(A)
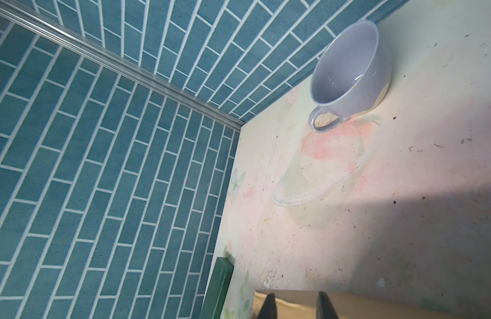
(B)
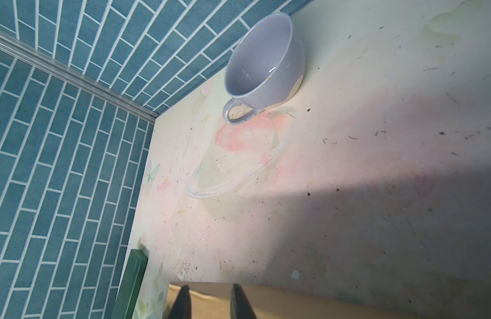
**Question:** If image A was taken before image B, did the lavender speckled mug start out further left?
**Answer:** no

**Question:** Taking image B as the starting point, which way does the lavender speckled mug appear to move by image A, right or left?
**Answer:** right

